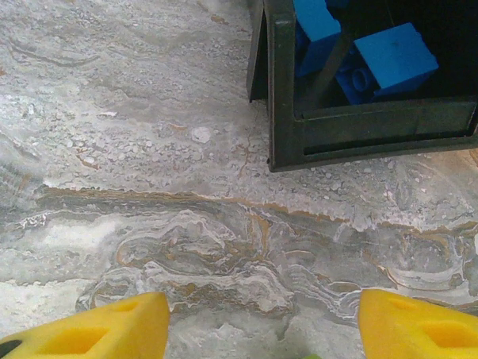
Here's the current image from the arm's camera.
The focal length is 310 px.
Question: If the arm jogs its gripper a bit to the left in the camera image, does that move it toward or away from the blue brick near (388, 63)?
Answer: away from

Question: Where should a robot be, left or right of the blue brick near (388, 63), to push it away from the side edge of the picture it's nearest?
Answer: right

